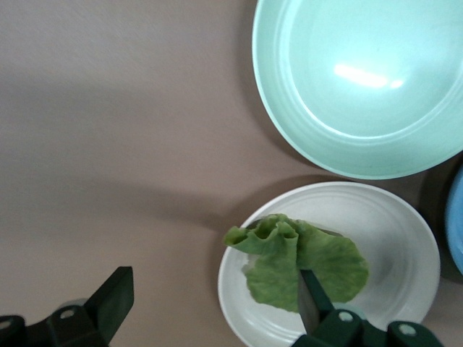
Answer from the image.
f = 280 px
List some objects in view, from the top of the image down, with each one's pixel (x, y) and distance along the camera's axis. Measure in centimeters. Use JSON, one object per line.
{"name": "mint green plate", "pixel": [371, 89], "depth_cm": 22.1}
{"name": "green lettuce leaf", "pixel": [283, 246], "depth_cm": 24.0}
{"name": "white plate", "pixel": [400, 249], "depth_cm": 25.6}

